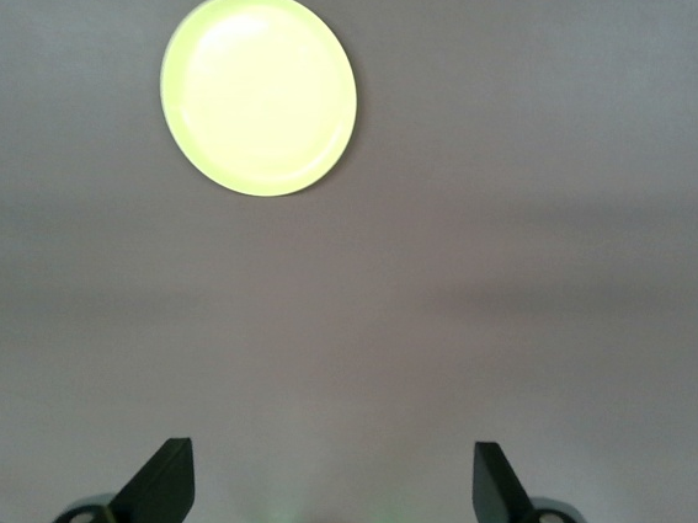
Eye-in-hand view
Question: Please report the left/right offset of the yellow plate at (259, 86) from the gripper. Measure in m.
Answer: Left: 0.093m

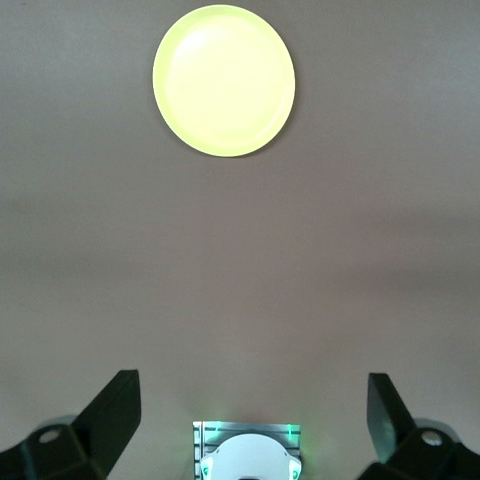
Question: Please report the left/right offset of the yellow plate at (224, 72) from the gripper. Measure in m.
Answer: Left: 0.063m

